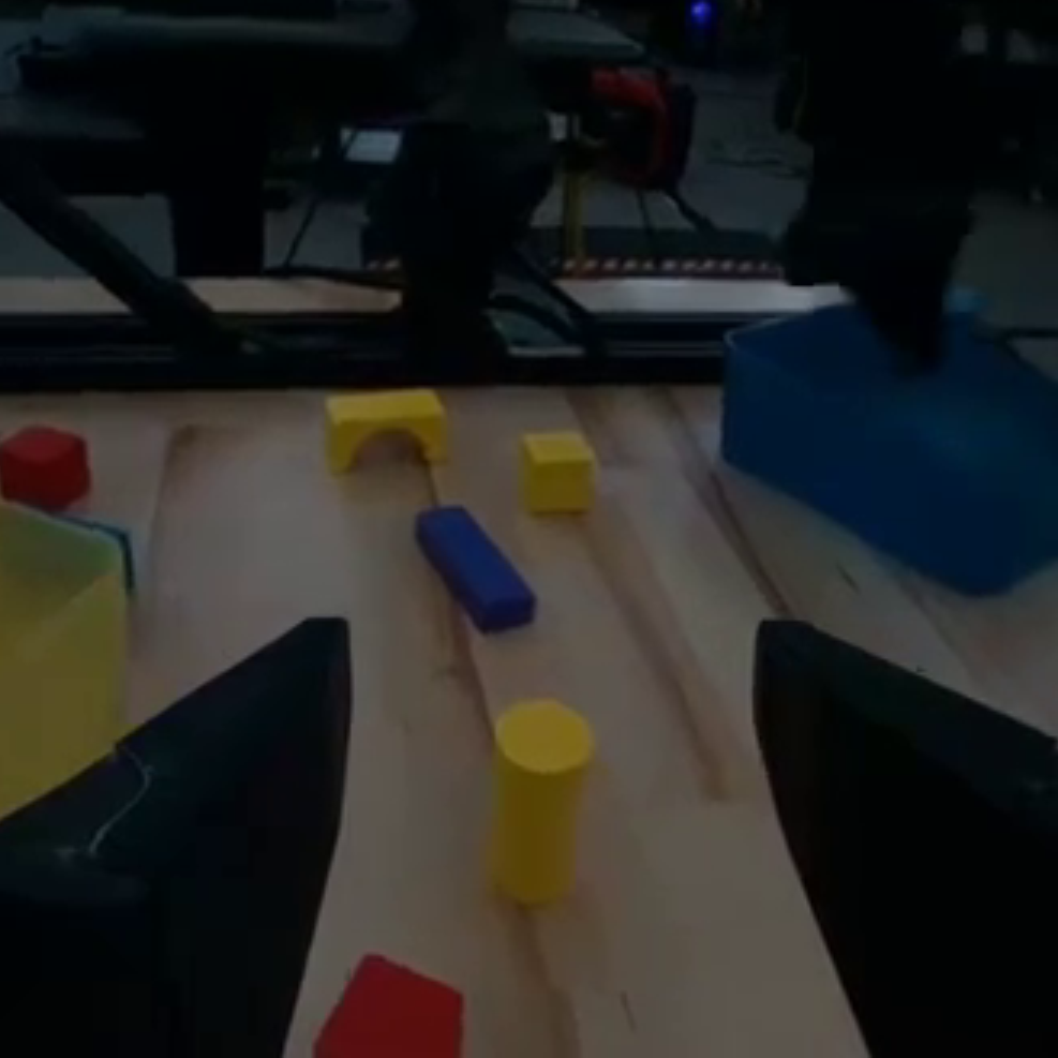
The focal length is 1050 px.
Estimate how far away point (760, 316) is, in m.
0.738
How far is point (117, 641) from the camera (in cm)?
36.3
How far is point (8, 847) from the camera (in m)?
0.060
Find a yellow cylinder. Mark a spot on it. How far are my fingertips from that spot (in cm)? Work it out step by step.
Where the fingertips would meet: at (564, 661), depth ≈ 10.9 cm
Yellow cylinder: at (541, 795), depth ≈ 30.2 cm
Ahead = object depth - fingertip depth = 30.2 - 10.9 = 19.3 cm
Right of the fingertips ≈ 1.2 cm
Down from the fingertips ≈ 7.2 cm
Total distance = sqrt(ahead^2 + right^2 + down^2) = sqrt(19.3^2 + 1.2^2 + 7.2^2) = 20.6 cm
